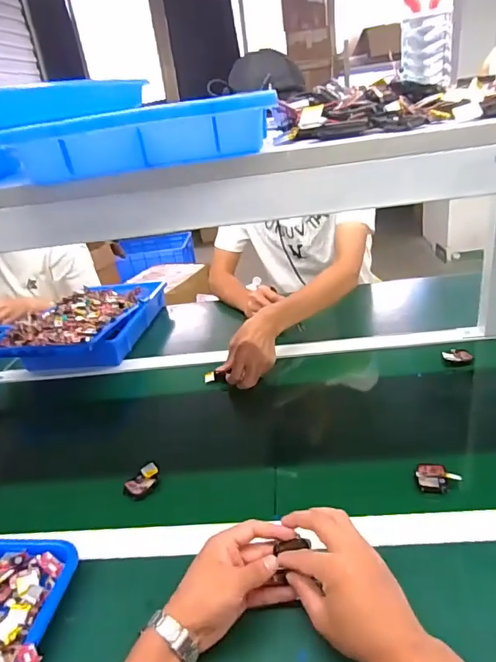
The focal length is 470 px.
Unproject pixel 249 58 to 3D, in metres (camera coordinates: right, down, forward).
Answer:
(0.003, -0.540, 0.924)

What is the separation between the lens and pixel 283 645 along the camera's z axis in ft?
1.414

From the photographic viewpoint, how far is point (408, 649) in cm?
35.4

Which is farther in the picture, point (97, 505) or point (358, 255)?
point (358, 255)

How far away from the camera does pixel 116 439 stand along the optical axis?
4.025 ft

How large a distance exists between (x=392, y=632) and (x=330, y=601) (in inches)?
2.02

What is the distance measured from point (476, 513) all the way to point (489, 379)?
41.6cm

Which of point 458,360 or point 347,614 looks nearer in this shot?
point 347,614

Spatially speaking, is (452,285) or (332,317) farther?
(452,285)

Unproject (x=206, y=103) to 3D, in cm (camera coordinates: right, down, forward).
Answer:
(-3.1, -17.1, 35.3)

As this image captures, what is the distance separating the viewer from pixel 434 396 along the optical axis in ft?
3.891

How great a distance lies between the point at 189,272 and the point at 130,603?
2.230 meters

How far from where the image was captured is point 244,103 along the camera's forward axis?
0.363 m

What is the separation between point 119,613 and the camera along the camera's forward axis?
508 mm

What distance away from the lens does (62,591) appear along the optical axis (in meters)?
0.480

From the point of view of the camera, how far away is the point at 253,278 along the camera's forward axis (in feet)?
6.041

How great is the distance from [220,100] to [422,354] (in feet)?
3.226

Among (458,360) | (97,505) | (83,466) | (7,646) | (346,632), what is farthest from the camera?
(83,466)

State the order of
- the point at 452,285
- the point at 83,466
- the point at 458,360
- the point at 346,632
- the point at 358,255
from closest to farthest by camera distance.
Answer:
the point at 346,632 → the point at 458,360 → the point at 358,255 → the point at 83,466 → the point at 452,285

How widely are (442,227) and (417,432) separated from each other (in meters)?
1.823

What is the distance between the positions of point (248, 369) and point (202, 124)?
19.45 inches

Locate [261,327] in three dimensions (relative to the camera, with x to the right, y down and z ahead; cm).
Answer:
(2.4, -0.5, 82.9)

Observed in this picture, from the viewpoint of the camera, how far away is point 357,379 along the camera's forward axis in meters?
1.187
